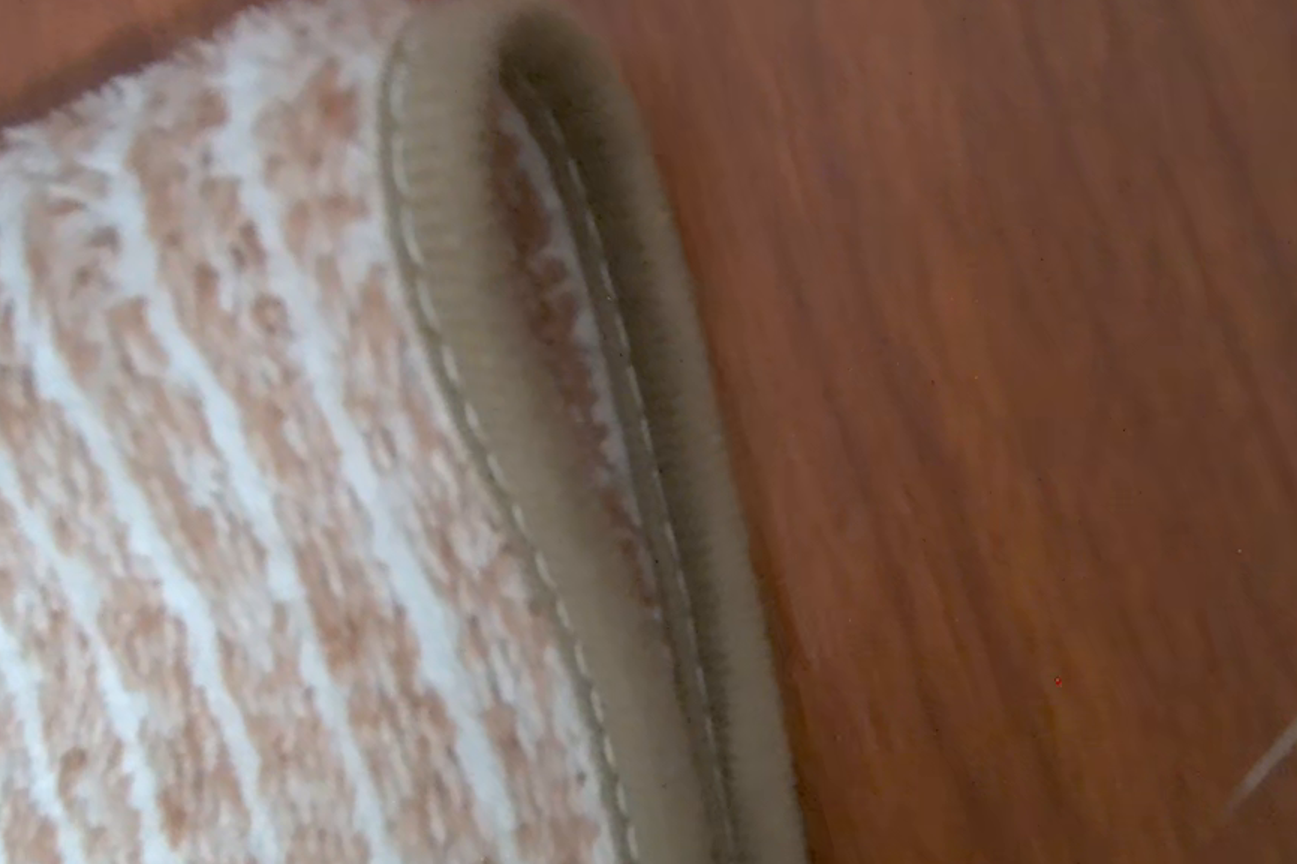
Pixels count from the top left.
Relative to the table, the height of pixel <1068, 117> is 0.0 inches.
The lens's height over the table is 3.4 inches.
